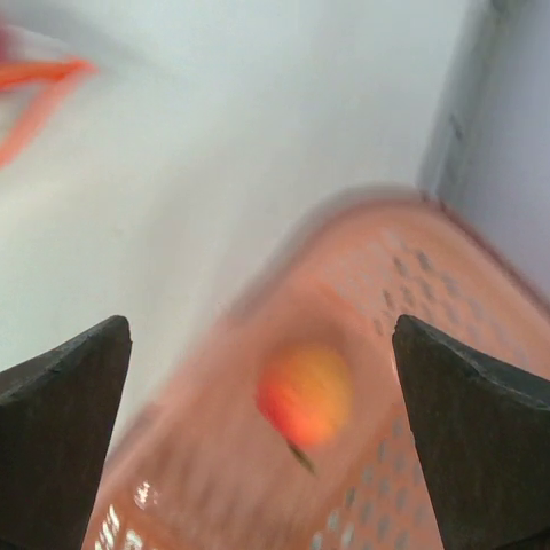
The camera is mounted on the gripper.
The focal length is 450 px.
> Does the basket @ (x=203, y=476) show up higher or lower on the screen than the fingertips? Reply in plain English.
The basket @ (x=203, y=476) is lower in the picture.
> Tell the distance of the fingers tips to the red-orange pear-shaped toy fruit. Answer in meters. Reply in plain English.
It measures 0.222 m.
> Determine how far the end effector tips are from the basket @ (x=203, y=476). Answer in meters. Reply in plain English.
0.252 m away.
